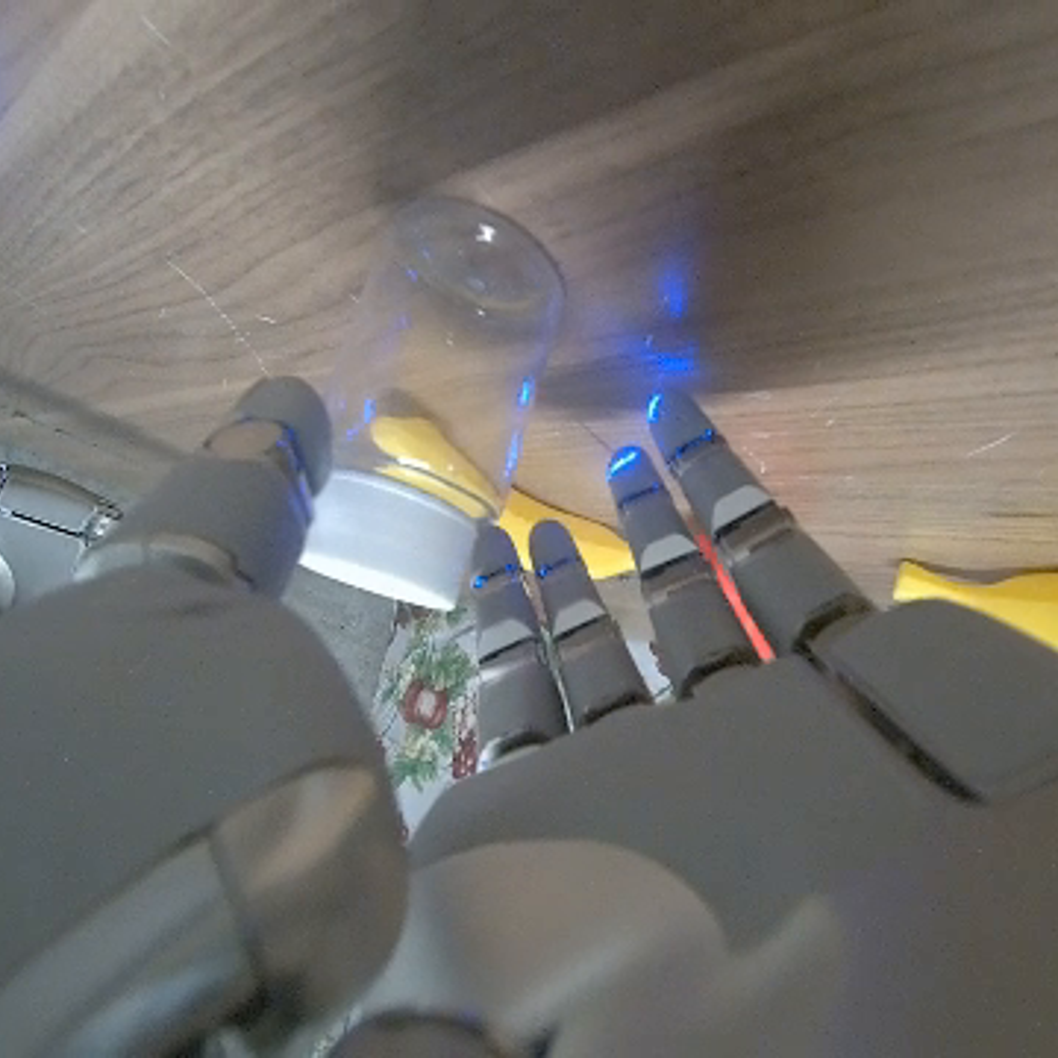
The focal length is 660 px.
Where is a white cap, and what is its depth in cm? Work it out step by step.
Position in the image: (392, 542)
Endpoints: (373, 589), (407, 486)
Apparent size = sqrt((407 - 373)^2 + (589 - 486)^2) = 108 px
True size: about 2.0 cm
Distance from the camera = focal length * true size / apparent size = 660 * 2.0 / 108 = 12.2 cm
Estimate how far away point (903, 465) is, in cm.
20.0
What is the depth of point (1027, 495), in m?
0.195
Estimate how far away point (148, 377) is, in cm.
33.4
